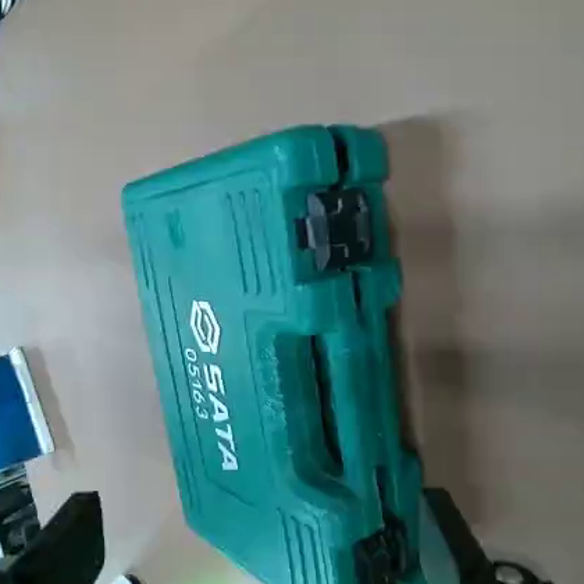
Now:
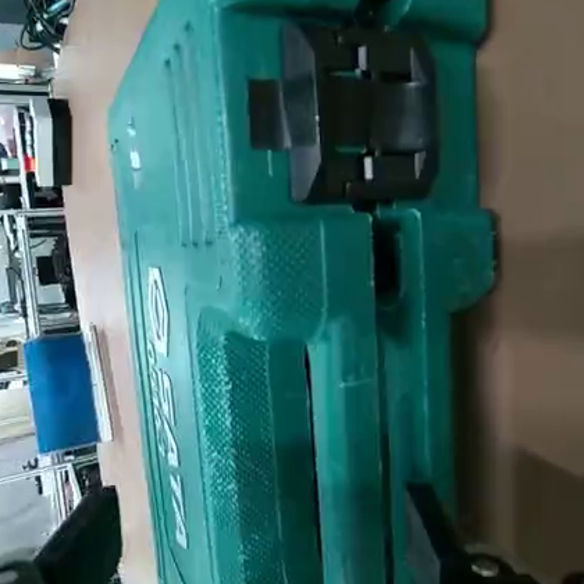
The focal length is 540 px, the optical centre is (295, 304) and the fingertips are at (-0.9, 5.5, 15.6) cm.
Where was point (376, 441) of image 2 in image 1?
[360, 376]
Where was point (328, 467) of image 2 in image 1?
[342, 390]
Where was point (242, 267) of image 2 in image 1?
[301, 303]
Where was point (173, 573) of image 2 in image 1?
[214, 496]
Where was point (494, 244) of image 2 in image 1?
[400, 275]
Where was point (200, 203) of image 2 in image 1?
[265, 273]
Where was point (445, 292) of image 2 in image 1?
[382, 302]
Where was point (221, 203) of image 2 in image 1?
[285, 275]
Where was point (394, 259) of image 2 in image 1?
[358, 289]
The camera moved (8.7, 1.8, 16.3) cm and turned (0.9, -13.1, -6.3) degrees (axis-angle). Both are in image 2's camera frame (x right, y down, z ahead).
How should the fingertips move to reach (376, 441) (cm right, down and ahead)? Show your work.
In image 1: (360, 376)
Lens distortion: small
With the camera's turn undone = (360, 376) rotated by (-0.9, 13.1, 6.3) degrees = (482, 403)
Parallax in x = 482 - 376 = 106 px
Pixels from centre = 482 - 295 = 187 px
Depth = (focal length × move right - pixels from centre × move ahead) / parallax = (540 × 8.7 - 187 × 16.3) / 106 = (4698 - 3048.1) / 106 = 1649.9 / 106 = 15.6 cm
Right of the camera = (x - centre x) × depth / focal length = (376 - 295) × 15.6 / 540 = 2.3 cm
Down from the camera = (y - centre y) × depth / focal length = (441 - 304) × 15.6 / 540 = 4.0 cm
Offset = (right, down, depth) - fingertips = (2.3, 4.0, 15.6) - (-0.9, 5.5, 15.6) = (3.2, -1.5, 0.0) cm
Would closing now pinch that exact spot? maybe
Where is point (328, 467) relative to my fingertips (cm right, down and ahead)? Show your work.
In image 1: (342, 390)
Lens distortion: small
With the camera's turn undone = (342, 390) rotated by (-0.9, 13.1, 6.3) degrees = (460, 415)
Parallax in x = 460 - 328 = 132 px
Pixels from centre = 460 - 295 = 165 px
Depth = (focal length × move right - pixels from centre × move ahead) / parallax = (540 × 8.7 - 165 × 16.3) / 132 = (4698 - 2689.5) / 132 = 2008.5 / 132 = 15.2 cm
Right of the camera = (x - centre x) × depth / focal length = (328 - 295) × 15.2 / 540 = 0.9 cm
Down from the camera = (y - centre y) × depth / focal length = (467 - 304) × 15.2 / 540 = 4.6 cm
Offset = (right, down, depth) - fingertips = (0.9, 4.6, 15.2) - (-0.9, 5.5, 15.6) = (1.8, -0.9, -0.4) cm
Would closing now pinch that exact spot? yes
